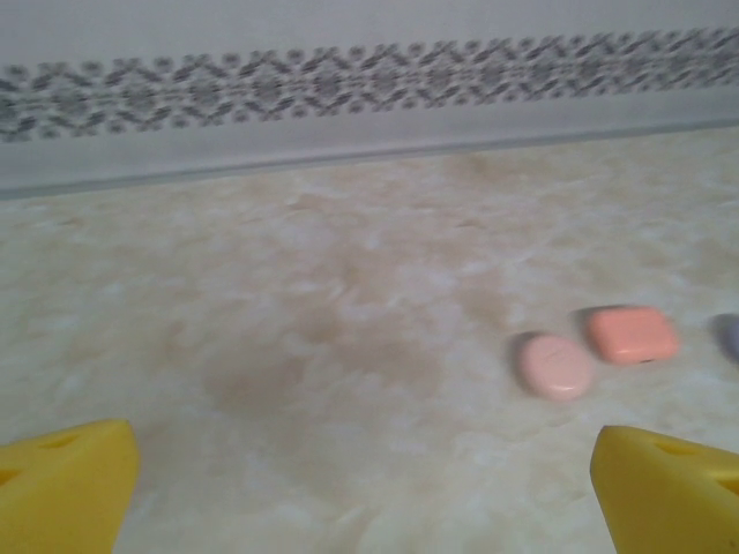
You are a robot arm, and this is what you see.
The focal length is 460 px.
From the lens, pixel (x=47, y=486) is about 7 cm away.
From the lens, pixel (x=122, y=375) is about 31 cm away.
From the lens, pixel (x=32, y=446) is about 8 cm away.
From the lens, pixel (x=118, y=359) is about 32 cm away.
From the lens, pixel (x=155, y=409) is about 30 cm away.
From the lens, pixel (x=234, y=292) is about 37 cm away.
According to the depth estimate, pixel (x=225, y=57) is 42 cm from the camera.
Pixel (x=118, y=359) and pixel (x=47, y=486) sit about 28 cm from each other.
